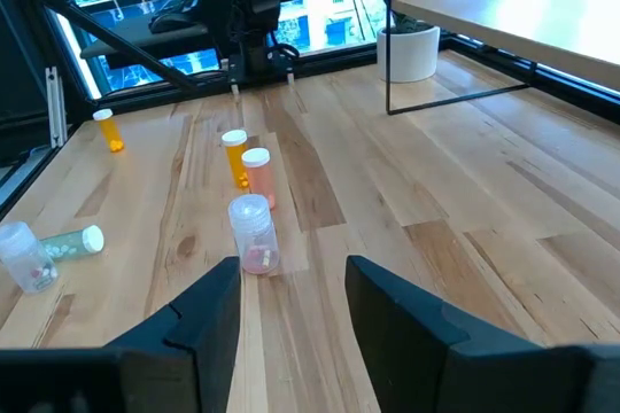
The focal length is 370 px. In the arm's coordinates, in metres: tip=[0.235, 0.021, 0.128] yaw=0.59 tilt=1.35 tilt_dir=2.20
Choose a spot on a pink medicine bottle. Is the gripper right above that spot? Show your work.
Pink medicine bottle: pixel (255, 158)
Going straight down, the gripper lands: below the image
Gap right in the image: about -0.034 m
Gap up in the image: about 0.233 m
Image right, in the arm's axes = (cos(yaw), sin(yaw)) = (cos(0.59), sin(0.59)) = (0.831, 0.556)
Image up, in the arm's axes = (-sin(yaw), cos(yaw)) = (-0.556, 0.831)
Move = gap right * image right + gap up * image up = -0.034 * (0.831, 0.556) + 0.233 * (-0.556, 0.831) = (-0.158, 0.175) m
New position = tip + move = (0.235, 0.021) + (-0.158, 0.175) = (0.077, 0.196) m
Length of the move = sqrt((-0.158)^2 + 0.175^2) = 0.236 m
Lined up (within 0.02 m)? 0.236 >= 0.02, so no
